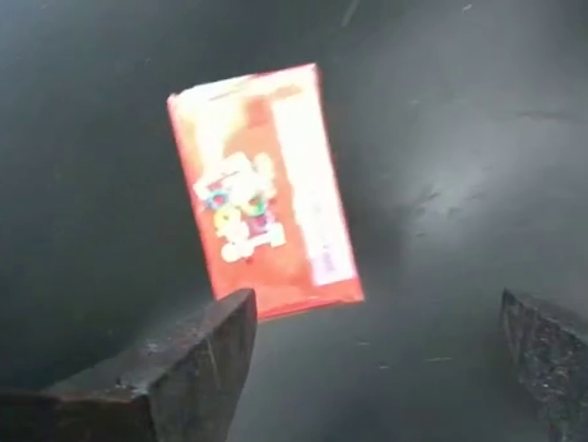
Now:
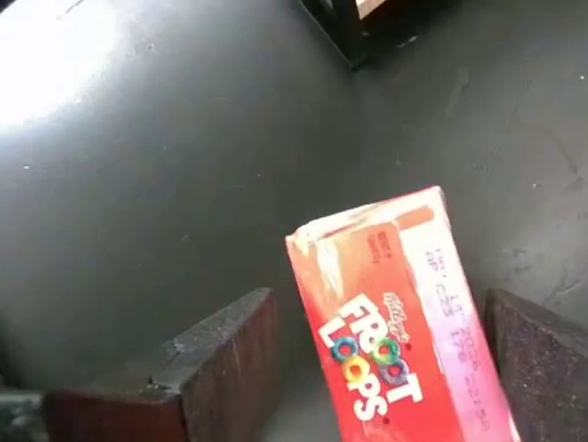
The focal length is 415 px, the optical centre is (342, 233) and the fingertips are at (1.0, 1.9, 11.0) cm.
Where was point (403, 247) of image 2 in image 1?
[275, 116]
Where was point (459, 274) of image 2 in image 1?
[324, 144]
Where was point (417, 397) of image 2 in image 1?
[277, 243]
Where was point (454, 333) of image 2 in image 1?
[314, 193]
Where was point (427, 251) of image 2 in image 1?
[298, 124]
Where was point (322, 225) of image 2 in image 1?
[205, 90]
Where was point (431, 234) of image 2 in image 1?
[301, 110]
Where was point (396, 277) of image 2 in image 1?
[267, 142]
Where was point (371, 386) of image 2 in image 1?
[239, 233]
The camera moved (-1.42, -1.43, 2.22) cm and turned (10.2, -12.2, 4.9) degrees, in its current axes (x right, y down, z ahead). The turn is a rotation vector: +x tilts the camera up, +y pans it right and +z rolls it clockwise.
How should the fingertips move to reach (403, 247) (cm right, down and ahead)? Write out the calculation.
Match in image 1: (275, 116)
Lens distortion: small
Without the rotation = (275, 116) rotated by (-10.2, 12.2, -4.9) degrees = (359, 196)
Parallax in y = 196 − 247 = -51 px
Pixels from centre = 196 − 233 = -37 px
Depth = (focal length × move down − pixels from centre × move ahead) ÷ parallax = (415 × (-1.43) − (-37) × 2.22) ÷ (-51) = (-593.45 − (-82.14)) ÷ (-51) = -511.31 ÷ (-51) = 10.0 cm
Right of the camera = (x − centre x) × depth ÷ focal length = (403 − 342) × 10.0 ÷ 415 = 1.5 cm
Down from the camera = (y − centre y) × depth ÷ focal length = (247 − 233) × 10.0 ÷ 415 = 0.3 cm
From the fingertips = (right, down, depth) − fingertips = (1.5, 0.3, 10.0) − (1.0, 1.9, 11.0) = (0.5, -1.6, -1.0) cm
Between the fingers? no
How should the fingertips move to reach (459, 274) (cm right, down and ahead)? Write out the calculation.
Match in image 1: (324, 144)
Lens distortion: small
Without the rotation = (324, 144) rotated by (-10.2, 12.2, -4.9) degrees = (408, 217)
Parallax in y = 217 − 274 = -57 px
Pixels from centre = 217 − 233 = -16 px
Depth = (focal length × move down − pixels from centre × move ahead) ÷ parallax = (415 × (-1.43) − (-16) × 2.22) ÷ (-57) = (-593.45 − (-35.52)) ÷ (-57) = -557.93 ÷ (-57) = 9.8 cm
Right of the camera = (x − centre x) × depth ÷ focal length = (459 − 342) × 9.8 ÷ 415 = 2.8 cm
Down from the camera = (y − centre y) × depth ÷ focal length = (274 − 233) × 9.8 ÷ 415 = 1.0 cm
From the fingertips = (right, down, depth) − fingertips = (2.8, 1.0, 9.8) − (1.0, 1.9, 11.0) = (1.8, -0.9, -1.2) cm
Between the fingers? maybe
